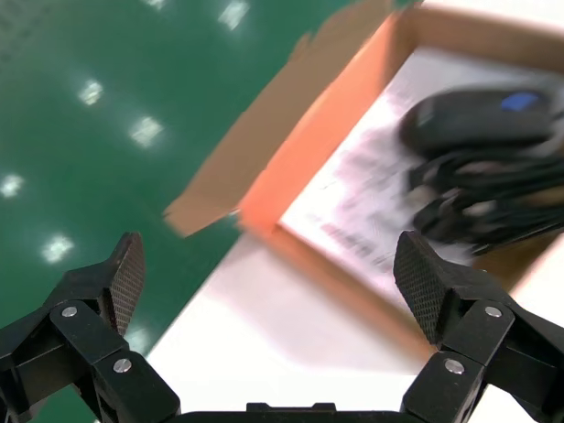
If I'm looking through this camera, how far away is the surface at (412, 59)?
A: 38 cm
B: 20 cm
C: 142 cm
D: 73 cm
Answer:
A
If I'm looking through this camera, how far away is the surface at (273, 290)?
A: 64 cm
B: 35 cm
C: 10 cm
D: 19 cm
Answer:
B
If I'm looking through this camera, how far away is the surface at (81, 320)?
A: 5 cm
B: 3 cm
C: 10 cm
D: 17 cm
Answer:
C
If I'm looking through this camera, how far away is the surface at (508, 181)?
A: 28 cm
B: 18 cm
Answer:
A
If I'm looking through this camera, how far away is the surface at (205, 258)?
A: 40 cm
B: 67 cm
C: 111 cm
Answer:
A
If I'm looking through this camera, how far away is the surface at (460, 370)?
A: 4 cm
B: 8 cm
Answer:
B
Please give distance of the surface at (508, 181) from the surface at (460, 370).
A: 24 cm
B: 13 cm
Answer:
A
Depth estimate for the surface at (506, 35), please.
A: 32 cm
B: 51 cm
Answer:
A
